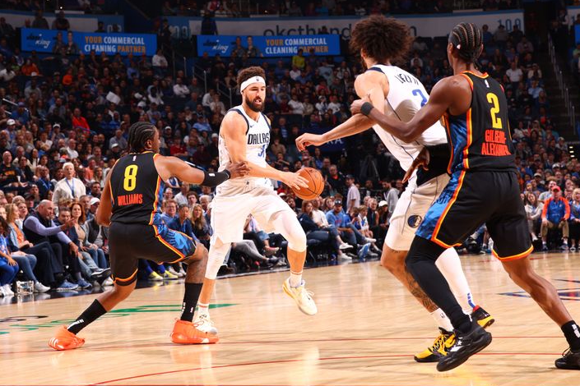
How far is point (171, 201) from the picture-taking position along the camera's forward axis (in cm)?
1409

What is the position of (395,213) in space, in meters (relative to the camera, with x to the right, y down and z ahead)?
(0.66, 0.13, 5.37)

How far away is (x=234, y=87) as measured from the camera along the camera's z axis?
24043 mm

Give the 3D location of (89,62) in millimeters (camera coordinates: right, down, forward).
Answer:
(-5164, -3355, 22029)

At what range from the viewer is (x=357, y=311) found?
26.3 feet

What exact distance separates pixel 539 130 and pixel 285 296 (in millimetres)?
15043

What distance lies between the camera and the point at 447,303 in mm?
4476

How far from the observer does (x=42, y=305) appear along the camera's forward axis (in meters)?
9.91

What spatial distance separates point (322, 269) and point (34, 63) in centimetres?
1032

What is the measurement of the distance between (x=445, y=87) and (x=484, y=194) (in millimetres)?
606

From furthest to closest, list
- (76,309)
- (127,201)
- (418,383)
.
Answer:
(76,309), (127,201), (418,383)

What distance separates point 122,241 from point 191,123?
15.1 m

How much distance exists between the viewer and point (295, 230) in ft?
22.7

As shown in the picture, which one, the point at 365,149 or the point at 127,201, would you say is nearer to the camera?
the point at 127,201

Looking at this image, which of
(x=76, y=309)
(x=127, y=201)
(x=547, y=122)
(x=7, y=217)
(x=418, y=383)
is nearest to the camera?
(x=418, y=383)

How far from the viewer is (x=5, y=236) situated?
1157 centimetres

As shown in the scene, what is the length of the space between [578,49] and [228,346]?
23.0 metres

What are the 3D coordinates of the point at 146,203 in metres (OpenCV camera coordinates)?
(-1.07, 0.08, 6.38)

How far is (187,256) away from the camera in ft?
21.6

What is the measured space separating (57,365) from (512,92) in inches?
847

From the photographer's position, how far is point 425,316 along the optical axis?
24.1 feet

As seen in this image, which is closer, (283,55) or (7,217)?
(7,217)

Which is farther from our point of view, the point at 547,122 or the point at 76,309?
the point at 547,122
